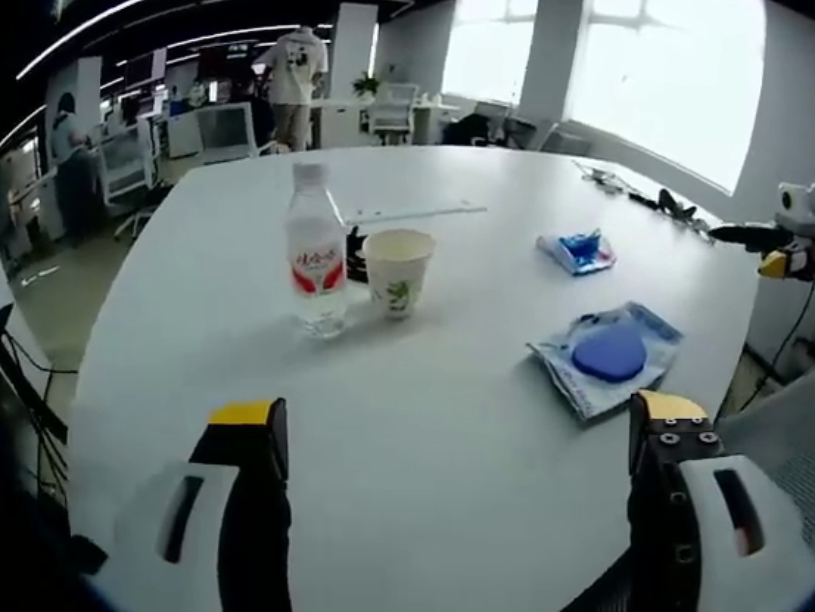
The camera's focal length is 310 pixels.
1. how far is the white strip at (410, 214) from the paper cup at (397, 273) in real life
Looks like 29.5cm.
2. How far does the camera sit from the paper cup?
Close to 29.8cm.
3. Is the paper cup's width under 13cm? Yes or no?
Yes
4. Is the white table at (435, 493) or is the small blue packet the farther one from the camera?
The small blue packet.
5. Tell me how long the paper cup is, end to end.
About 9.1cm.
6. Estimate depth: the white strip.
The depth is 57.3cm.
